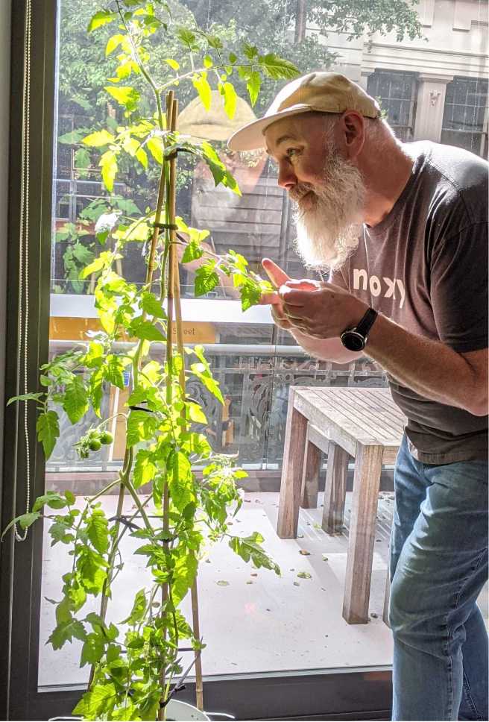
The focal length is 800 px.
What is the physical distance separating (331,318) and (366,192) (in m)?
0.32

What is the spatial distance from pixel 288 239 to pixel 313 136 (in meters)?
0.40

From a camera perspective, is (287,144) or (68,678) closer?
(287,144)

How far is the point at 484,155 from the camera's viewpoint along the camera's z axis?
2107mm

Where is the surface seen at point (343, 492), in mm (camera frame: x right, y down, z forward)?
(272, 363, 2205)

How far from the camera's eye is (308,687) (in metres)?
2.21

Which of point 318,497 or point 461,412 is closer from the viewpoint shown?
point 461,412

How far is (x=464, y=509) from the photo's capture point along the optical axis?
1.61m

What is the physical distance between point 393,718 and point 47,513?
0.96 metres

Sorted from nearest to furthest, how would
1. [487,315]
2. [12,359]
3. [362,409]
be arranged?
[487,315] < [12,359] < [362,409]

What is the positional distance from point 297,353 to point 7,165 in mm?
862

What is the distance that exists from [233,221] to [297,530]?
2.85ft

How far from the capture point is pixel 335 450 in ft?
7.16

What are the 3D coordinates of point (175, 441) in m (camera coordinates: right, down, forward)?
(-0.14, 0.16, 1.60)

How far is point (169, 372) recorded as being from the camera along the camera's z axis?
65.3 inches

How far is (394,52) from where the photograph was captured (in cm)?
202

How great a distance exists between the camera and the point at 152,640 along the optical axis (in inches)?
64.1

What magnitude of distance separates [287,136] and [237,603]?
4.07 feet

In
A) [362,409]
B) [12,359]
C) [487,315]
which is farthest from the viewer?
[362,409]

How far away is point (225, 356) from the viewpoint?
6.86ft

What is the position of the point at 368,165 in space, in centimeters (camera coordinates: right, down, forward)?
(26, -42, 171)

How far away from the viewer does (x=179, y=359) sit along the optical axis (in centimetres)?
171

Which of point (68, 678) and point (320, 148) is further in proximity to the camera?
point (68, 678)
